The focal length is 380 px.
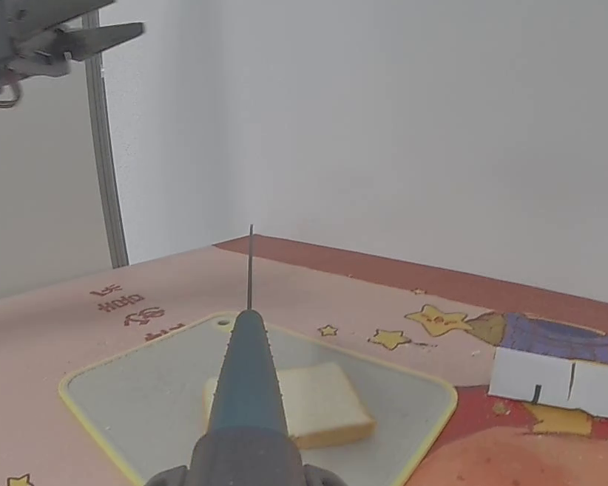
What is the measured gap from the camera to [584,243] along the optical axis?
0.41 metres

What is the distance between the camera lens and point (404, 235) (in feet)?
1.93

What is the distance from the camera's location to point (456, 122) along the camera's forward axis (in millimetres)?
499

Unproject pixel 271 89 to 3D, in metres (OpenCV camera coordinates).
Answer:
(-0.057, -0.297, 0.717)

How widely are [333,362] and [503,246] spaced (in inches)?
12.26

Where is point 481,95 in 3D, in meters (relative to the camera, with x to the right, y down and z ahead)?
(0.231, -0.191, 0.469)

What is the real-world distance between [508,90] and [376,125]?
0.20m

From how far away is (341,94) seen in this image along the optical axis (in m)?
0.61

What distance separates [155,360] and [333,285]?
0.836 ft

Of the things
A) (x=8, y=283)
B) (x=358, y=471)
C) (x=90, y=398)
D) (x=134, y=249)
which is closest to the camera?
(x=358, y=471)

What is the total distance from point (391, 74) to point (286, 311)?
38.1 cm

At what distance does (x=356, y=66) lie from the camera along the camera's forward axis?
23.08 inches

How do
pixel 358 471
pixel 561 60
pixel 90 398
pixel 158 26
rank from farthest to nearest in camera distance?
pixel 158 26, pixel 561 60, pixel 90 398, pixel 358 471

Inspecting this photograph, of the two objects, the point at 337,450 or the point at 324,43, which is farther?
the point at 324,43

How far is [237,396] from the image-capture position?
0.295ft

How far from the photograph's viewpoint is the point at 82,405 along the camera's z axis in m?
0.24

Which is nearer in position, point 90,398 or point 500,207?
point 90,398

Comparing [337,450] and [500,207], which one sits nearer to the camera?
[337,450]

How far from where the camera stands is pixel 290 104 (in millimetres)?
696

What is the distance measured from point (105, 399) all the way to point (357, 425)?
0.18m

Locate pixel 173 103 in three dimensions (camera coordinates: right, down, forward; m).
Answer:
(-0.345, -0.385, 0.975)

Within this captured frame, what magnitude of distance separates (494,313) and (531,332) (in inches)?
2.04

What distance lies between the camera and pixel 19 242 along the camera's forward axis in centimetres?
51.6
